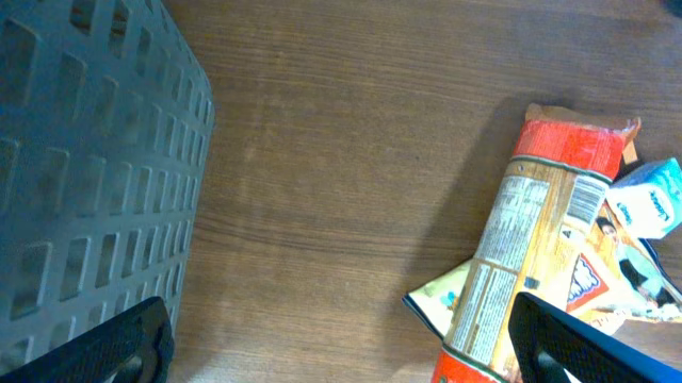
Q1. What lateral correction lines the TCP up with the grey basket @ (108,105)? Use metres.
A1. Left: 0.112 m

Q2. For this image, determine the depth of the grey basket. Use metres.
A2. 0.164 m

Q3. For alignment with the grey basket, how much vertical motion in the tool frame does the gripper need? Use metres.
A3. Up: 0.037 m

